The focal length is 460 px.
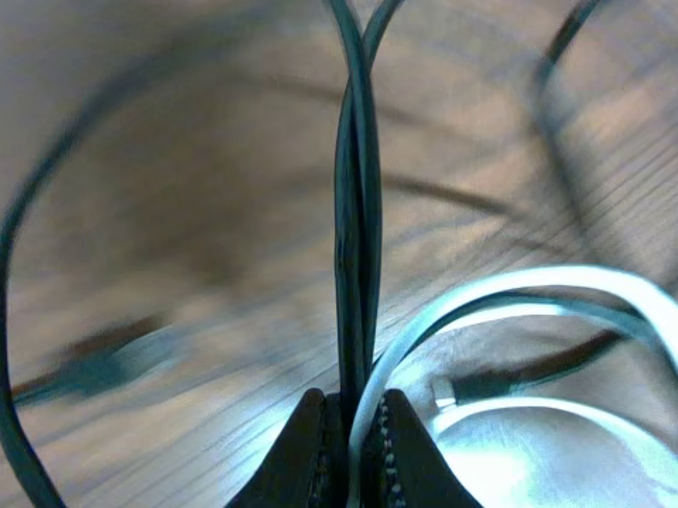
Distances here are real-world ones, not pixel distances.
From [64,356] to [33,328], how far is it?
13mm

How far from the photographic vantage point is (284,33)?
6.28 inches

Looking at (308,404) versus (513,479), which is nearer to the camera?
(308,404)

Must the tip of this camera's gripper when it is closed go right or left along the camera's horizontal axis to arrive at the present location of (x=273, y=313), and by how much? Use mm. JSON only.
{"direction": "left", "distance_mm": 25}

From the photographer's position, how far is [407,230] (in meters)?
0.164

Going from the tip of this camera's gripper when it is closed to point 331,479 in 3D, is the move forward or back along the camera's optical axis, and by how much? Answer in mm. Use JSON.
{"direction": "back", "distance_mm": 19}

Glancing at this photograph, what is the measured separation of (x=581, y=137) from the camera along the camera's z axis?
0.557 ft

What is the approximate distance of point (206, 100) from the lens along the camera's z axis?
15.7 centimetres

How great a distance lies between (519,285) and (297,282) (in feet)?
0.267

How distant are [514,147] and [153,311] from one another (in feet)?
0.462

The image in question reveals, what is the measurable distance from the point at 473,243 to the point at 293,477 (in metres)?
0.124

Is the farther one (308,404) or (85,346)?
(85,346)

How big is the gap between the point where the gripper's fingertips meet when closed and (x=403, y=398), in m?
0.014

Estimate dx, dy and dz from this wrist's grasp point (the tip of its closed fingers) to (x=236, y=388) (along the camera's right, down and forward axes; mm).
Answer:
(-38, 13, 64)

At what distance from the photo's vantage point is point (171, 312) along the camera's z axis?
157 millimetres

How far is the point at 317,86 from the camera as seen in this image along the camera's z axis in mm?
161

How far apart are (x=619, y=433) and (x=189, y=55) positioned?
0.691 feet

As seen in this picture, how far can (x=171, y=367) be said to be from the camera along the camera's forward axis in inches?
6.19

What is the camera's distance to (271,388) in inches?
6.31

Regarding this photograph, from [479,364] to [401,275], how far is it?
0.044m

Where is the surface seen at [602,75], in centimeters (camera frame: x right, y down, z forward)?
(10.1, -6.8, 17.0)

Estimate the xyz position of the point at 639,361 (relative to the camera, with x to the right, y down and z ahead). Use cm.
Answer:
(11.6, 4.2, 17.2)

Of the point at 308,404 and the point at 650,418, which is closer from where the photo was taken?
the point at 308,404

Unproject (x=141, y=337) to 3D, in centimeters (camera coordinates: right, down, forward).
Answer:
(-6.6, 2.8, 15.6)

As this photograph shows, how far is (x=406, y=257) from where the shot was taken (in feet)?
0.538
